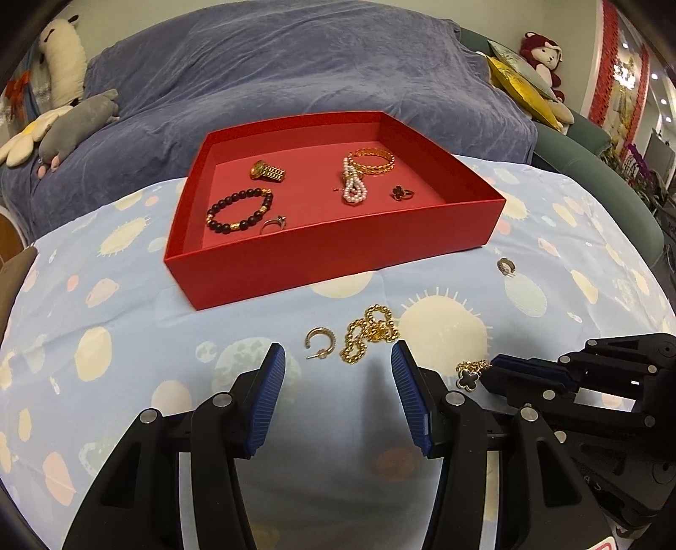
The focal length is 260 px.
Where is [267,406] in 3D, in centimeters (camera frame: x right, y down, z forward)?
(-2.7, 4.6, 8.9)

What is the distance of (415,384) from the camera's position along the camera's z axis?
88 mm

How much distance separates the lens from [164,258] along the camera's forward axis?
0.397 feet

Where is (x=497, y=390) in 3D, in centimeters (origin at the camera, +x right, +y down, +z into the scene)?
(9.4, 6.3, 12.6)

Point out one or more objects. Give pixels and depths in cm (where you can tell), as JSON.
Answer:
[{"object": "dark bead bracelet", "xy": [239, 210]}, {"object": "gold bangle", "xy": [372, 161]}, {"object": "blue-draped sofa", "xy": [275, 76], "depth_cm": 73.0}, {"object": "pearl strand", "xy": [354, 186]}, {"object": "red tray", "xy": [321, 258], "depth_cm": 15.7}, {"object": "hoop earring", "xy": [320, 341]}]

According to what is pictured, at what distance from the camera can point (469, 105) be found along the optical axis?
705 millimetres

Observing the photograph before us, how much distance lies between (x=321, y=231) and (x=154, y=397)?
0.14 meters

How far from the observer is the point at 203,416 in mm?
66

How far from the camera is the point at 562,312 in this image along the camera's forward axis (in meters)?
0.17

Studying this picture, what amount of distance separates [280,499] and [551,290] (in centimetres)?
26.3

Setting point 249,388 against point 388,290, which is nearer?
point 249,388

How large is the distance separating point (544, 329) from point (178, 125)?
85.7 centimetres

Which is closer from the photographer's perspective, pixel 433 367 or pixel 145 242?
pixel 433 367

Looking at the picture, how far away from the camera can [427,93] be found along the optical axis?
701 mm

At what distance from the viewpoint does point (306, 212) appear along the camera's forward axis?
0.23 m

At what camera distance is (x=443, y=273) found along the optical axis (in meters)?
0.19

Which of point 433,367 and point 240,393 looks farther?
point 433,367

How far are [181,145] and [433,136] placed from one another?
760 mm
